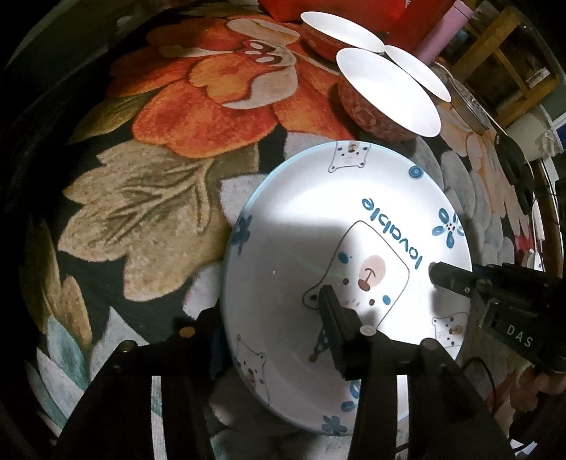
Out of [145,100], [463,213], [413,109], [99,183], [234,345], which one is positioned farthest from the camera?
[463,213]

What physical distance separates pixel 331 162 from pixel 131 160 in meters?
0.142

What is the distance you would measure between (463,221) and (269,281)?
23.4 centimetres

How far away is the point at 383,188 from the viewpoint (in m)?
0.141

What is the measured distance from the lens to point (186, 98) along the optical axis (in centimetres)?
14.8

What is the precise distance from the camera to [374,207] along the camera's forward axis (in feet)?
0.470

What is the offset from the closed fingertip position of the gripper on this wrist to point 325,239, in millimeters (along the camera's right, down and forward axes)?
(27, -32, 3)

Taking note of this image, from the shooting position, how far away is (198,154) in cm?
13.9

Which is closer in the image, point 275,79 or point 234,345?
point 234,345

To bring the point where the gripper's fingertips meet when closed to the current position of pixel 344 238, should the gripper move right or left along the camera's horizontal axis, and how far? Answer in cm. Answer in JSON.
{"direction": "right", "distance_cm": 4.0}

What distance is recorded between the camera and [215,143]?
5.65 inches

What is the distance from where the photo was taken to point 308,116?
16.8 centimetres

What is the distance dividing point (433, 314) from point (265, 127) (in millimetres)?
199

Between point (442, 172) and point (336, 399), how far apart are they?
0.829 feet

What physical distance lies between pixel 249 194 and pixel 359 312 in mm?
106

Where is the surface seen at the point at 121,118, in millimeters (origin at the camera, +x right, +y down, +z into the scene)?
(-141, -102, 131)

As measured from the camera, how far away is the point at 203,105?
149mm

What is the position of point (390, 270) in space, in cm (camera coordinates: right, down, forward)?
(7.8, 2.4, 14.1)

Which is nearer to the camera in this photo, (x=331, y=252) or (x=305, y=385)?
(x=305, y=385)

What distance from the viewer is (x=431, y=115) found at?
14.9 centimetres

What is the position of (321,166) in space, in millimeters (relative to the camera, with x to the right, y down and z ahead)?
(23, -41, 122)

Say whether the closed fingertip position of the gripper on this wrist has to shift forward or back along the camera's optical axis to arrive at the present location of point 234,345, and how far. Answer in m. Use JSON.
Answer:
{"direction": "back", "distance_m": 0.045}

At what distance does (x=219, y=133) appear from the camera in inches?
5.76

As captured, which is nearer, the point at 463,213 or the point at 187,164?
the point at 187,164

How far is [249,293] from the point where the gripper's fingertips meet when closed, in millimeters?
30

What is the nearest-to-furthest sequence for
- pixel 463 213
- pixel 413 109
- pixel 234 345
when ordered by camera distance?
pixel 234 345 < pixel 413 109 < pixel 463 213
